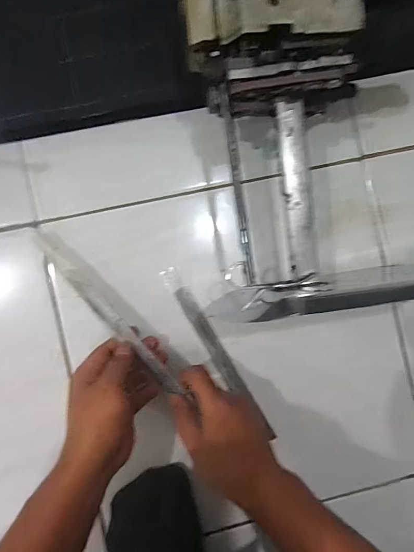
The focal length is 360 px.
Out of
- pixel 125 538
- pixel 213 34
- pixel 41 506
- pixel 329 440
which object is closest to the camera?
pixel 41 506

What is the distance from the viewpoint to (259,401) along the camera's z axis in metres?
0.441

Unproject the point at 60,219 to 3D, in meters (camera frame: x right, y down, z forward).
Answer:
(-0.171, -0.065, 0.421)

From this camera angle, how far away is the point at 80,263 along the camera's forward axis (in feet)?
1.345

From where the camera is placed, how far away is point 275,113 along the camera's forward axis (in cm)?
33.5

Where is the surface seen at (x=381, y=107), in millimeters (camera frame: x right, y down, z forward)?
(217, -209, 449)

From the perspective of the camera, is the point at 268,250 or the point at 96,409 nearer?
the point at 96,409

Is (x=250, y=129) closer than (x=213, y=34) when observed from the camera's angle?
No

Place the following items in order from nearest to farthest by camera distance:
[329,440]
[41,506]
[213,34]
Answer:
1. [41,506]
2. [213,34]
3. [329,440]

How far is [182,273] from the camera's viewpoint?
0.437m

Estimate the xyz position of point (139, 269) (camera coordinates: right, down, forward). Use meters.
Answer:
(-0.080, -0.008, 0.431)

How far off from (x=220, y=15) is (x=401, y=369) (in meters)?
0.436

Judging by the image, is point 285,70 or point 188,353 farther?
point 188,353

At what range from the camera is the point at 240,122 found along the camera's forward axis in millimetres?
427

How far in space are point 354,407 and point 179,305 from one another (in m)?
0.254

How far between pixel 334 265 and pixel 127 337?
0.853 ft

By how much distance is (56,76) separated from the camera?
0.400m

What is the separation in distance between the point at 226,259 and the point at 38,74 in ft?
0.958

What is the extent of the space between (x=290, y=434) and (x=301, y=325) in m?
0.134

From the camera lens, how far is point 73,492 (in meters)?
0.299

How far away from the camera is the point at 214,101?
1.131 feet

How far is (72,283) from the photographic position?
40.4 centimetres

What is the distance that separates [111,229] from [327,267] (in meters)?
0.263
